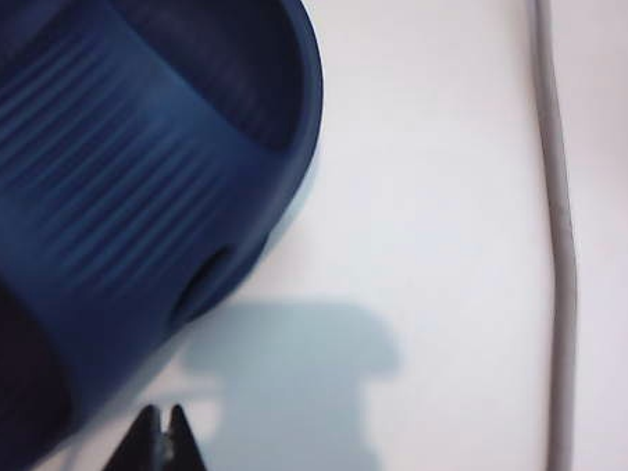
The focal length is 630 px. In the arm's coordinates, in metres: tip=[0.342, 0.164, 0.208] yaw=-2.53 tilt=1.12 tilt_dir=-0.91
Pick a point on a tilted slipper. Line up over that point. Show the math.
Tilted slipper: at (92, 191)
Spot straight below the gripper: below the image
Offset right in the image ≈ -0.040 m
Offset up in the image ≈ 0.079 m
Image right, in the arm's axes = (cos(yaw), sin(yaw)) = (cos(-2.53), sin(-2.53)) = (-0.819, -0.574)
Image up, in the arm's axes = (-sin(yaw), cos(yaw)) = (0.574, -0.819)
Move = offset right × image right + offset up × image up = -0.040 × (-0.819, -0.574) + 0.079 × (0.574, -0.819) = (0.078, -0.042) m
Target = tip + move = (0.342, 0.164) + (0.078, -0.042) = (0.420, 0.122) m
Length of the move = √(0.078² + (-0.042)²) = 0.089 m
Lined up already (within 0.02 m)? 0.089 ≥ 0.02, so no
